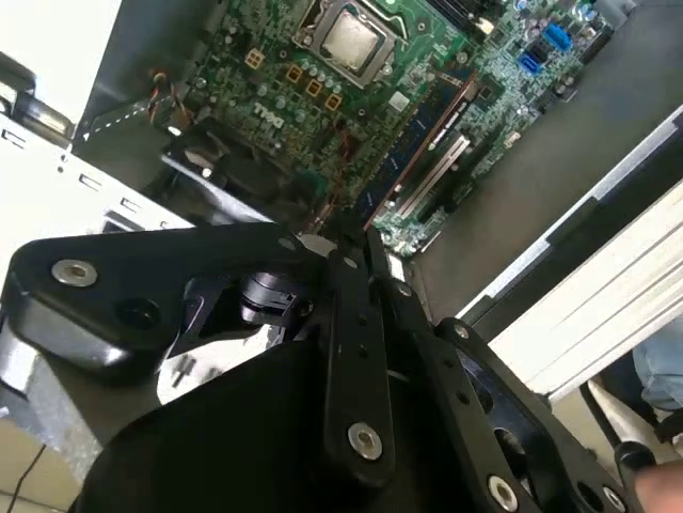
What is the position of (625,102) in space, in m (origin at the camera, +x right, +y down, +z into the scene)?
(0.179, -0.096, 0.262)

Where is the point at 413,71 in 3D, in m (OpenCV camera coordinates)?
(0.057, -0.144, 0.327)

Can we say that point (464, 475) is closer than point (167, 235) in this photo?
Yes

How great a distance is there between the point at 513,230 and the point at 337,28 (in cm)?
19.5

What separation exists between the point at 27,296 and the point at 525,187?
31.3 centimetres

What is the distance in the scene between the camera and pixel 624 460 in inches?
28.69

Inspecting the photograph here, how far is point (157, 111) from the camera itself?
29.4cm

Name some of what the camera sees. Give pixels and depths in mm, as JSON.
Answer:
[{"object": "motherboard", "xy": [320, 87], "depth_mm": 330}]

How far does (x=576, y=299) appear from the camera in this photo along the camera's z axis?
0.237 metres

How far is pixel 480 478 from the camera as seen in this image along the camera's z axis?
0.207ft

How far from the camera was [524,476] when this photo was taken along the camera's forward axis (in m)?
0.086

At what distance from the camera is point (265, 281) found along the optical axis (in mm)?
103

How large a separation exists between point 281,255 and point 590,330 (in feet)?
0.713

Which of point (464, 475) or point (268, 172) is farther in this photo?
point (268, 172)

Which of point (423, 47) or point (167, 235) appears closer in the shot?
point (167, 235)

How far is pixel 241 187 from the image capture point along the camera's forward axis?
0.830 feet

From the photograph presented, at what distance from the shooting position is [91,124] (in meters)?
0.226

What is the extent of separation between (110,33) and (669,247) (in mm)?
296
